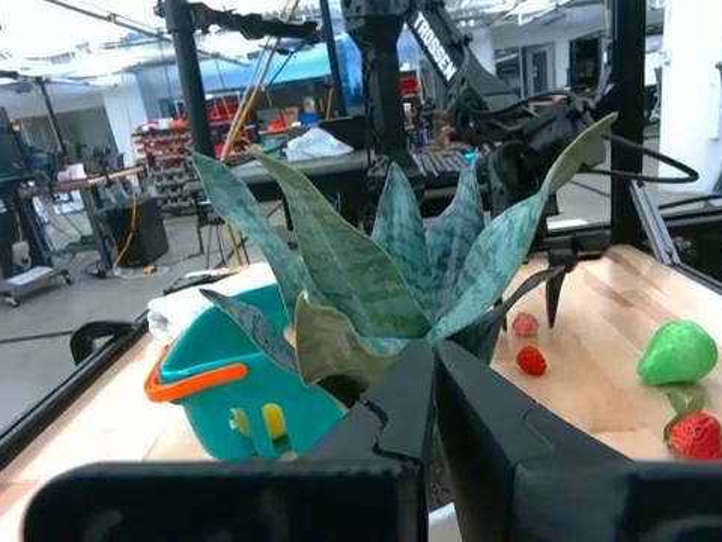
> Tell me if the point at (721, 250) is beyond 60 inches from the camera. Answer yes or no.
No.
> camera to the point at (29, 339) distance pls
Approx. 311.4 centimeters.
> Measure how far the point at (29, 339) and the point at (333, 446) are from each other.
Approx. 370.2 centimeters.
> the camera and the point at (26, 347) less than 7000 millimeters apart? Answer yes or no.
Yes.
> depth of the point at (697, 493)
Approx. 3.3 centimeters.
